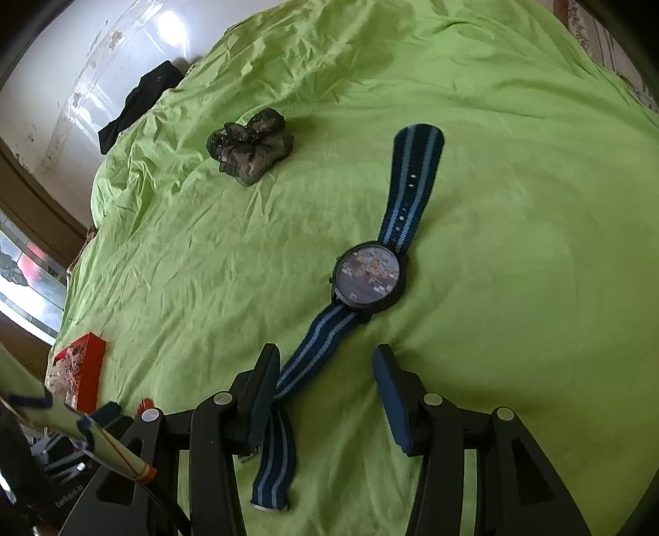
proximity winner the watch seen at (369, 276) vs the point at (171, 168):
The watch seen at (369, 276)
the watch seen at (369, 276) to the point at (307, 375) straight line:
6.0 cm
the point at (248, 155) z-depth:
22.5 cm
the point at (361, 182) / the point at (405, 164) distance:
9.1 cm
the point at (405, 164) vs the point at (307, 375) closest:
The point at (405, 164)
depth order the point at (361, 182) vs the point at (467, 374) - farther:
The point at (361, 182)
the point at (267, 441) z distance from camera:
10.7 cm
